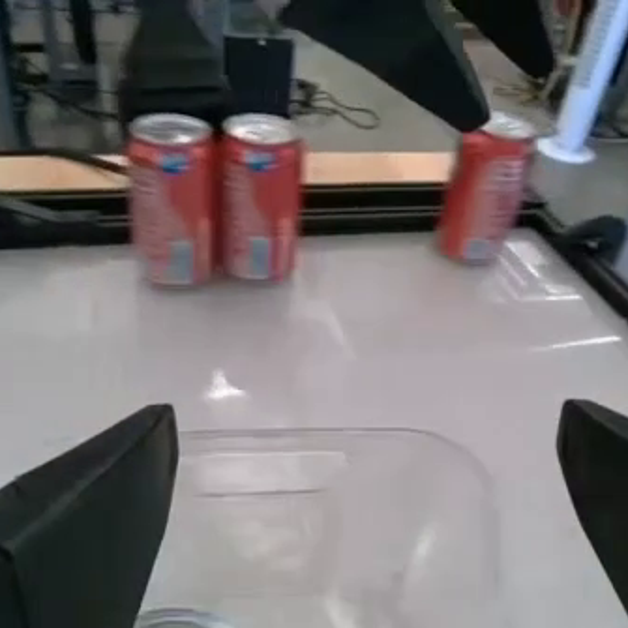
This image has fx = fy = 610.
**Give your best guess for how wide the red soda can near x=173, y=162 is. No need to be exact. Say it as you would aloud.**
Six centimetres.

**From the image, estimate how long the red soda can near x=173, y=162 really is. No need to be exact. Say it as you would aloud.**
Thirteen centimetres.

